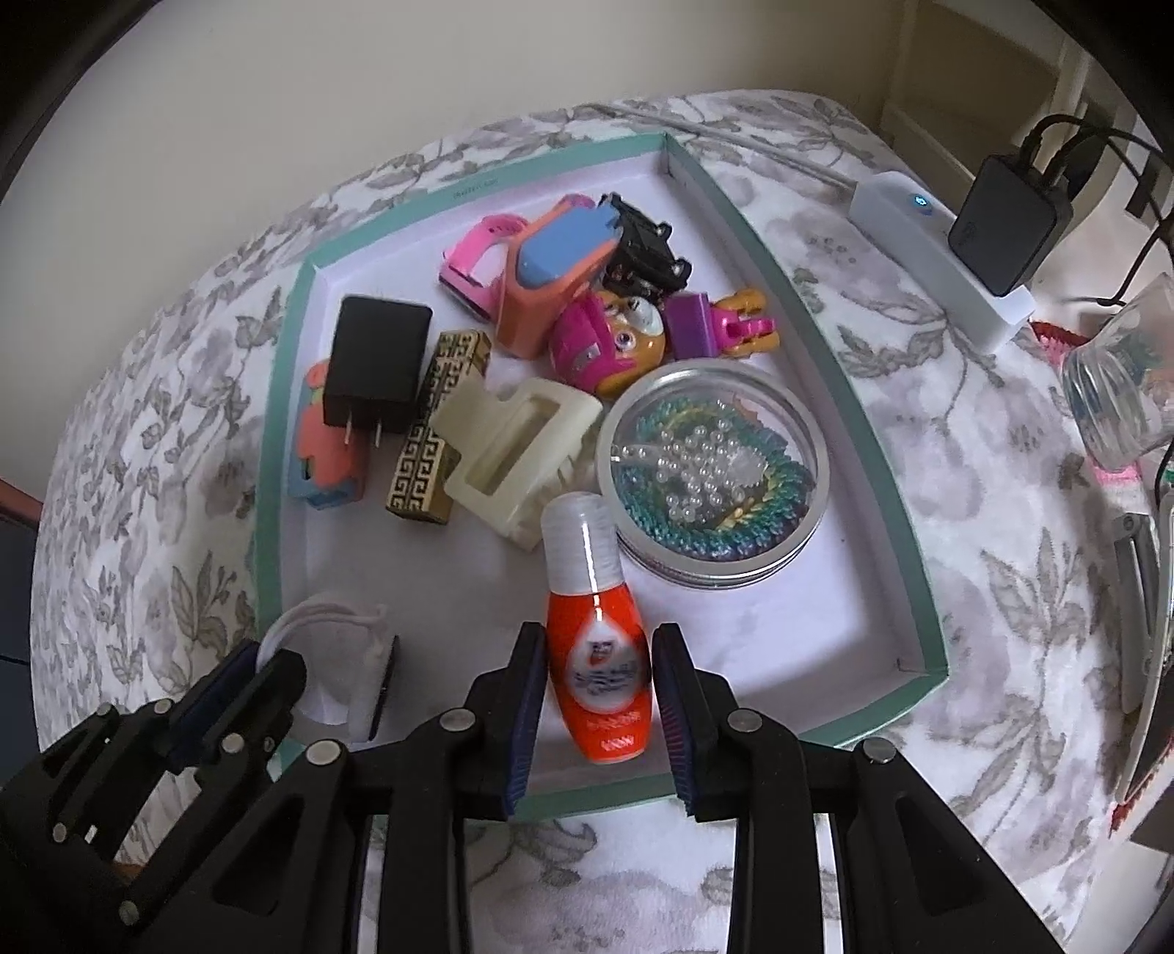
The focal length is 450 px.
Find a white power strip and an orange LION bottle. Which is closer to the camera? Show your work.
White power strip: at (907, 223), depth: about 15.0 cm
Orange LION bottle: at (601, 671), depth: about 10.6 cm
Depths: 10.6 < 15.0
Closer to the camera: orange LION bottle
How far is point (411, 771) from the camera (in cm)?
6.1
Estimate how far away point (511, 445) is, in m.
0.141
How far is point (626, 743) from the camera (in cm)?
11.0
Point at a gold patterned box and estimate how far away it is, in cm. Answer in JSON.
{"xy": [425, 461], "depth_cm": 15.4}
